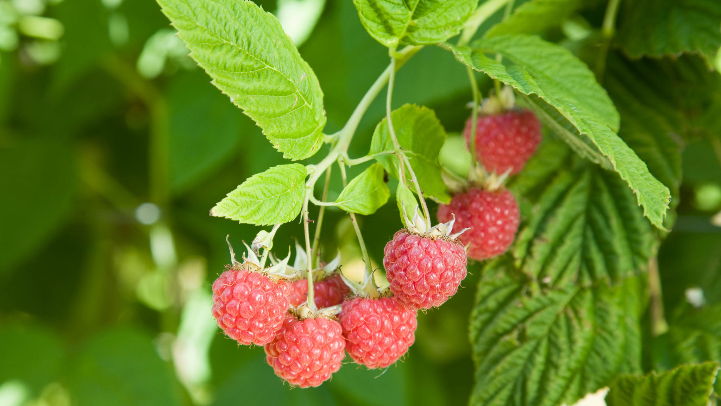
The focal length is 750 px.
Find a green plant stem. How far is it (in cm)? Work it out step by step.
Location: (399, 147)
Endpoints: (392, 57), (426, 229)
Apparent size = sqrt((426 - 392)^2 + (229 - 57)^2) = 175 px
Actual size ≈ 4.0 cm
Depth = focal length * actual size / apparent size = 750 * 4.0 / 175 = 17.1 cm
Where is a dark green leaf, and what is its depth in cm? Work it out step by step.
Location: (415, 146)
Endpoints: (395, 110), (444, 202)
Apparent size = sqrt((444 - 395)^2 + (202 - 110)^2) = 104 px
Actual size ≈ 2.6 cm
Depth = focal length * actual size / apparent size = 750 * 2.6 / 104 = 18.8 cm
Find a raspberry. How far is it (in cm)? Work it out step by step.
Location: (484, 220)
Endpoints: (452, 198), (513, 240)
Apparent size = sqrt((513 - 452)^2 + (240 - 198)^2) = 74 px
Actual size ≈ 2.0 cm
Depth = focal length * actual size / apparent size = 750 * 2.0 / 74 = 20.3 cm
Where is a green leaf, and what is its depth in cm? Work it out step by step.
Location: (569, 103)
Endpoints: (489, 37), (669, 198)
Apparent size = sqrt((669 - 489)^2 + (198 - 37)^2) = 241 px
Actual size ≈ 5.6 cm
Depth = focal length * actual size / apparent size = 750 * 5.6 / 241 = 17.4 cm
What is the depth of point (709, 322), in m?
0.230
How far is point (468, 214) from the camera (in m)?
0.199
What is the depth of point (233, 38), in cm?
16.2
